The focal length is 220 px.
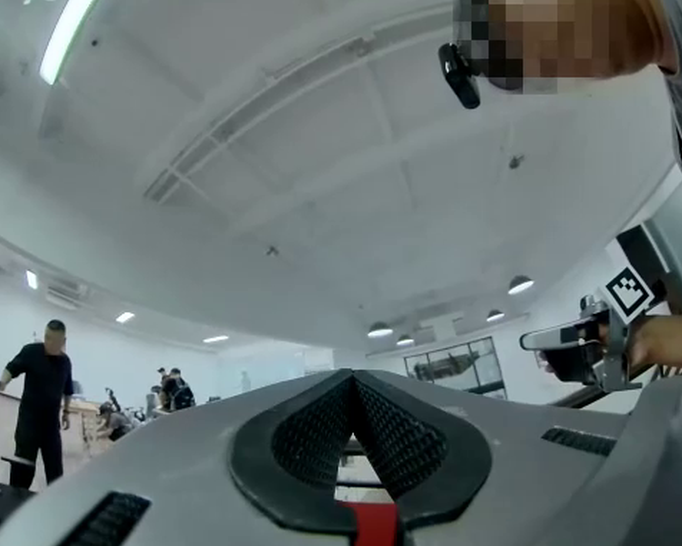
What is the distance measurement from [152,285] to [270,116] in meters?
2.55

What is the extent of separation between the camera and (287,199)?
305.6cm

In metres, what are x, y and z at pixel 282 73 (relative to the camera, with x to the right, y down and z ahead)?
(-0.504, -1.676, 1.395)

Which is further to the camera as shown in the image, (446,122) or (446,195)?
(446,195)

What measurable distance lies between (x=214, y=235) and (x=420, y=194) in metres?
3.47

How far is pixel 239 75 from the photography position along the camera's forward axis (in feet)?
4.54

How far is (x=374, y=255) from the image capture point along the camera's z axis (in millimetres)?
4795

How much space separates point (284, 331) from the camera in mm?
4442

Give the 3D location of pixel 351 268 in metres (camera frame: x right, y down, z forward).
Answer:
(0.260, -0.103, 5.195)

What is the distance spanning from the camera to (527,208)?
3.53m

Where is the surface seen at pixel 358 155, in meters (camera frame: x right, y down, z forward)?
(0.225, -1.521, 2.569)

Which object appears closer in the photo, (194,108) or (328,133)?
(194,108)

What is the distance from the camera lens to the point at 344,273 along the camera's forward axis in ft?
17.57

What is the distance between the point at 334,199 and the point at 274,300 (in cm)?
235.7

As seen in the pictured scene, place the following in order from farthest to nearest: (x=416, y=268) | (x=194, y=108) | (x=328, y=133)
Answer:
(x=416, y=268) > (x=328, y=133) > (x=194, y=108)

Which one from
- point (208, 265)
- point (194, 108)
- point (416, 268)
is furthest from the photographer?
point (416, 268)

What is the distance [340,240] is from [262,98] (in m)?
2.81

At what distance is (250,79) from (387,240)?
3.54 metres

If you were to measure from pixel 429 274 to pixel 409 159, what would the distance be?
367.0cm

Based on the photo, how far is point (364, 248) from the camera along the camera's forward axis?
4524 millimetres

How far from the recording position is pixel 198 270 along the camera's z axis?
9.726 feet

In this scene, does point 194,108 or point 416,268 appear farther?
point 416,268

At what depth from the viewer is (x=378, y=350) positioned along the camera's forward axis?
27.823 feet
